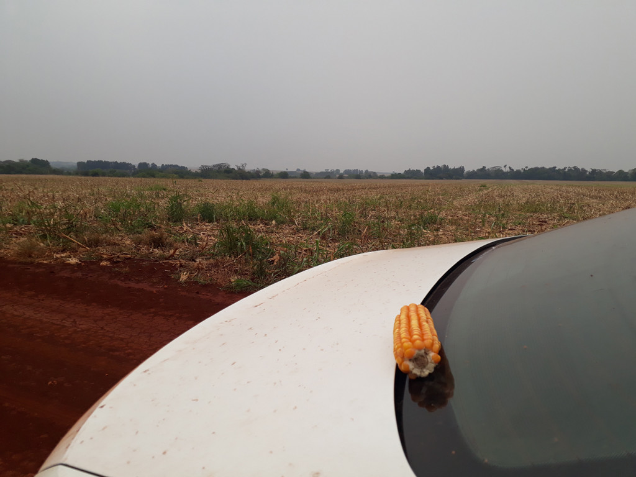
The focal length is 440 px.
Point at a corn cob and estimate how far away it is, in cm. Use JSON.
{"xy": [415, 341], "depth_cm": 49.5}
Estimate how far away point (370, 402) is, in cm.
46.8
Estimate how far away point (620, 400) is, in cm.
38.7
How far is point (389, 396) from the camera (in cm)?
47.2
